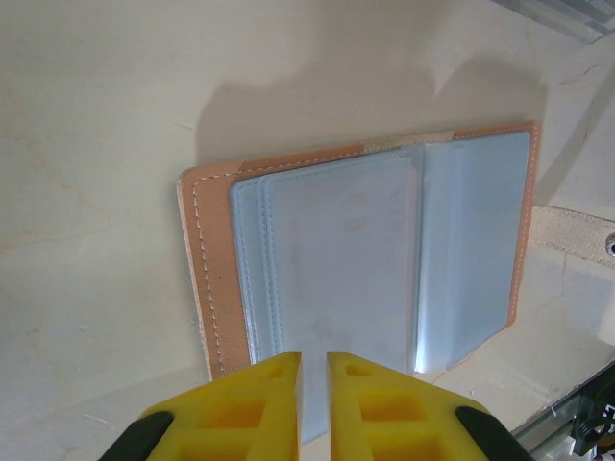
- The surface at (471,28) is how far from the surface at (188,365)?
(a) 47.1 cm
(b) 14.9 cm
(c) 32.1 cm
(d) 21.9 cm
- b
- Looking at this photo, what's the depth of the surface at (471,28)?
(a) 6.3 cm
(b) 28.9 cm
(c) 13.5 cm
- c
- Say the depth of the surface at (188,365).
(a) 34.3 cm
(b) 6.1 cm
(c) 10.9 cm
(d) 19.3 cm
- c
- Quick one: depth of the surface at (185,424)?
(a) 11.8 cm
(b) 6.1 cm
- b
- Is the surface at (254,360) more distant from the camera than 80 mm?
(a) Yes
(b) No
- a
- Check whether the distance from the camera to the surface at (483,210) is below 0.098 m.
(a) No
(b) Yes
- a
